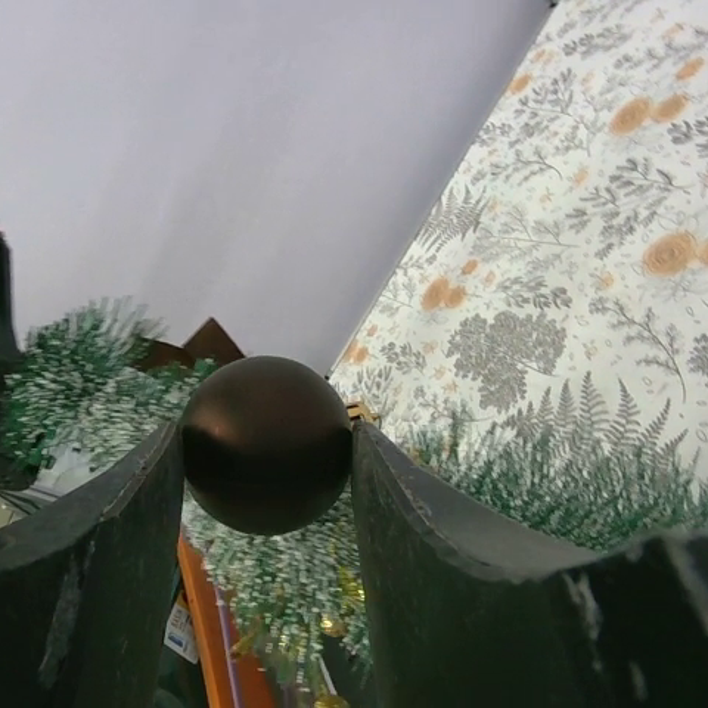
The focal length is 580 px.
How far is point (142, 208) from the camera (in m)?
0.793
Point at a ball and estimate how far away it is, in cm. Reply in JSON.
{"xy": [266, 444], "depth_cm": 13.4}
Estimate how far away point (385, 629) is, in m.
0.101
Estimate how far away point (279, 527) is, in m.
0.143
